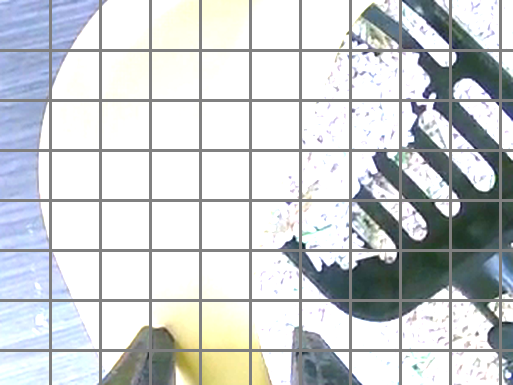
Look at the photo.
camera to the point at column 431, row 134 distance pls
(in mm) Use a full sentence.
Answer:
The camera is separated from the point at column 431, row 134 by 250 mm.
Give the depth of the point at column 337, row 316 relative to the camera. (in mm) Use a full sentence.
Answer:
The camera depth at the point at column 337, row 316 is 269 mm.
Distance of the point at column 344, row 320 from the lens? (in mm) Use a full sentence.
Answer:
The camera sees the point at column 344, row 320 at a depth of 271 mm.
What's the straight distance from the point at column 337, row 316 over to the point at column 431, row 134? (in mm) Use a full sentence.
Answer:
The point at column 431, row 134 lies at a distance from the point at column 337, row 316 of about 80 mm.
